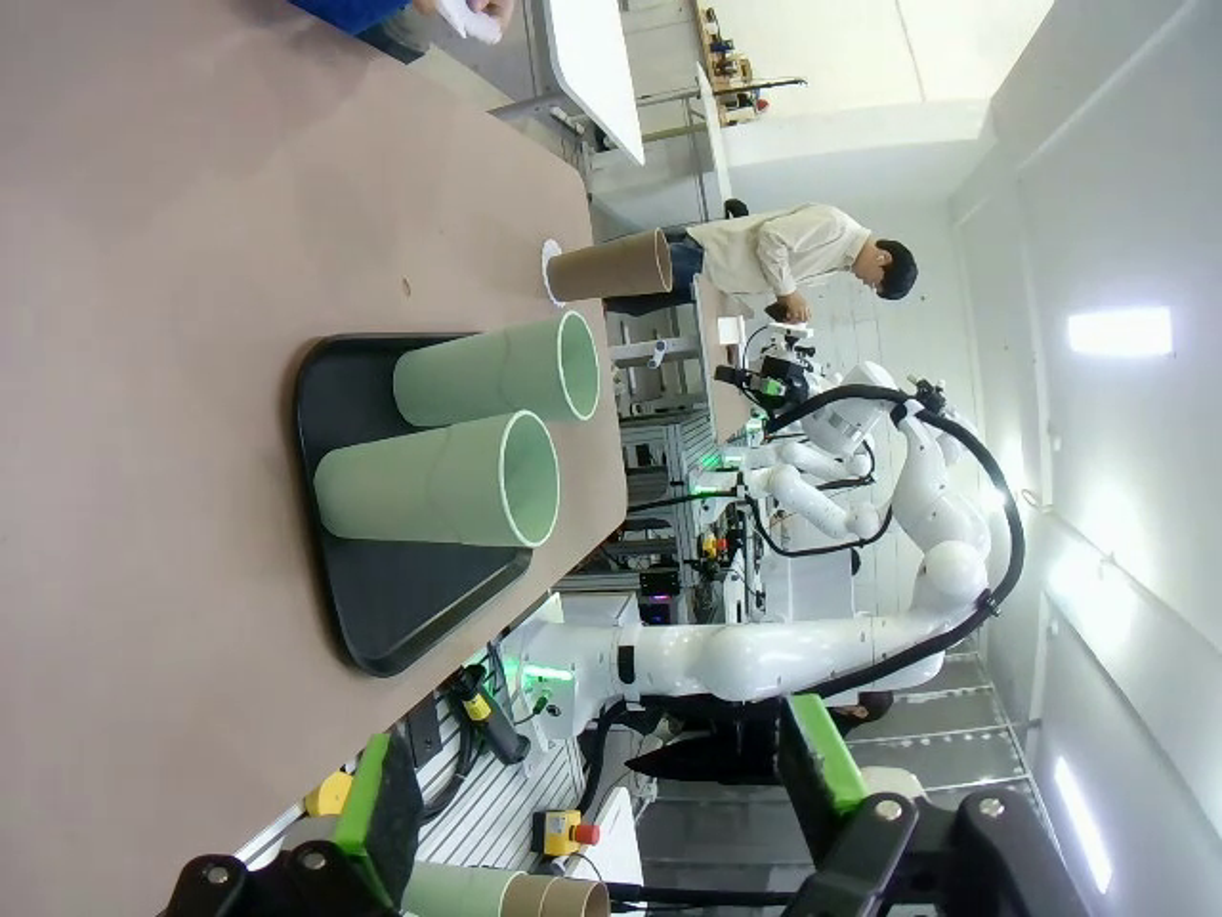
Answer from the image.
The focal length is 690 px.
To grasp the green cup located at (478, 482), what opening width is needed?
About 0.073 meters

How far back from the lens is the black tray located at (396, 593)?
About 0.559 meters

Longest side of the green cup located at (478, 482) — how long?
About 0.171 meters

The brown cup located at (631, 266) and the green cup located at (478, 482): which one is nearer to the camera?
The green cup

